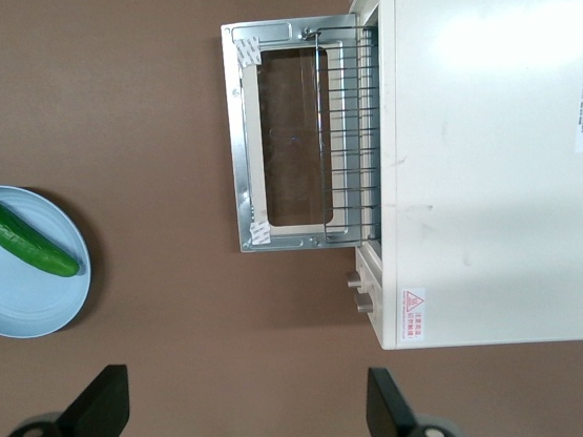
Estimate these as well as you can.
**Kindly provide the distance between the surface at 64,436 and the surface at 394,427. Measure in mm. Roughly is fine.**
84 mm

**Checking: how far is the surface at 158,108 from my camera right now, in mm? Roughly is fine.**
541 mm

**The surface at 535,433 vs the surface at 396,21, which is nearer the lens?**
the surface at 396,21

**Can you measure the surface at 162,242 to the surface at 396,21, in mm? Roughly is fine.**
415 mm

